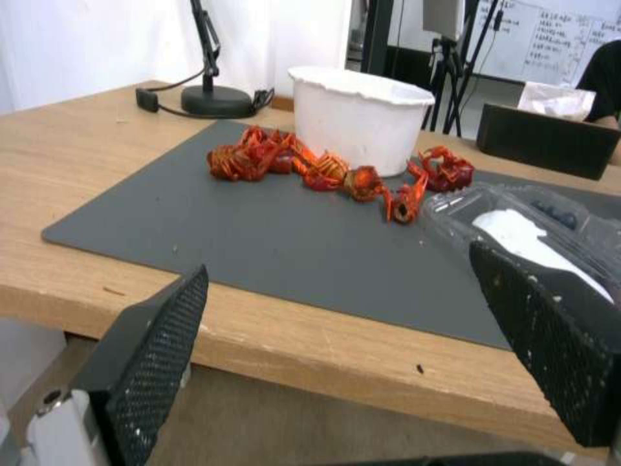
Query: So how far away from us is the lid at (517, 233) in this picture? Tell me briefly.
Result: Maybe 0.322 meters.
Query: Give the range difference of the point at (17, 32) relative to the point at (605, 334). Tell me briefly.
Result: Roughly 0.722 meters farther from the camera.
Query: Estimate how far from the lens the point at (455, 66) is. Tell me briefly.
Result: It's 1.792 meters away.
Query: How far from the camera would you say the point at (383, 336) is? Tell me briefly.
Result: I'd estimate 0.224 meters.
